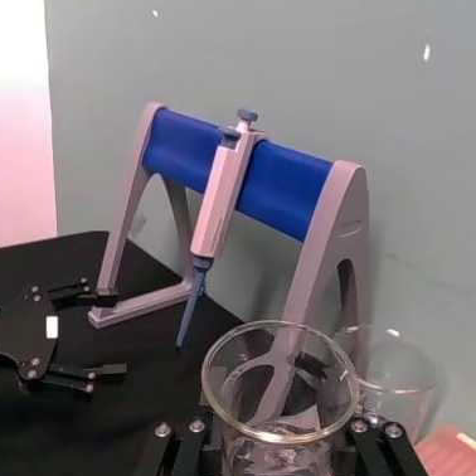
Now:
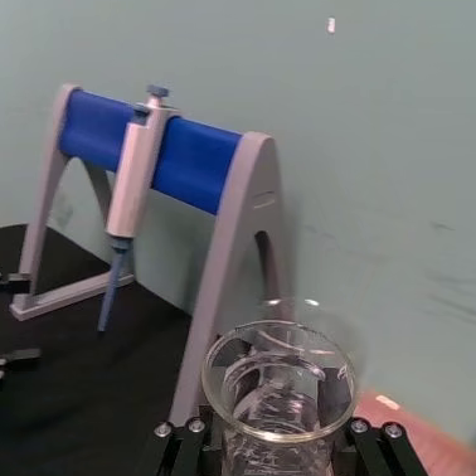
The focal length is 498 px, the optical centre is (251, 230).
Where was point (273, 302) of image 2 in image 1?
[352, 329]
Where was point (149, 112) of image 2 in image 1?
[239, 136]
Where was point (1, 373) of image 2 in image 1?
[92, 386]
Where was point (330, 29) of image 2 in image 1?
[424, 57]
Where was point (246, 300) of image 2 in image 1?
[324, 324]
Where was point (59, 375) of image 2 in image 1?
[135, 387]
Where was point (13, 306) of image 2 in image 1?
[91, 314]
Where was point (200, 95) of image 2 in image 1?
[283, 116]
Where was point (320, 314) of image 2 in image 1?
[399, 344]
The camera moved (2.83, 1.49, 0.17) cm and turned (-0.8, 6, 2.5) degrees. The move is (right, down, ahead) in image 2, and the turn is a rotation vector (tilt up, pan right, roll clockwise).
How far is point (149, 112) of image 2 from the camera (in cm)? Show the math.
Same point in image 1: (239, 136)
Lens distortion: small
Without the rotation = (239, 136) rotated by (0.8, -6, -2.5) degrees = (182, 130)
Shift in x = 182 − 149 = 33 px
Pixels from centre = 182 − 251 = -69 px
Depth = (focal length × move right − pixels from centre × move ahead) ÷ shift = (498 × 2.83 − (-69) × 0.17) ÷ 33 = (1409.34 − (-11.73)) ÷ 33 = 1421.07 ÷ 33 = 43.1 cm
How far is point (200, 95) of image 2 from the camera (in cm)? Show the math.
Same point in image 1: (283, 116)
Lens distortion: small
Without the rotation = (283, 116) rotated by (0.8, -6, -2.5) degrees = (226, 109)
Shift in x = 226 − 200 = 26 px
Pixels from centre = 226 − 251 = -25 px
Depth = (focal length × move right − pixels from centre × move ahead) ÷ shift = (498 × 2.83 − (-25) × 0.17) ÷ 26 = (1409.34 − (-4.25)) ÷ 26 = 1413.59 ÷ 26 = 54.4 cm
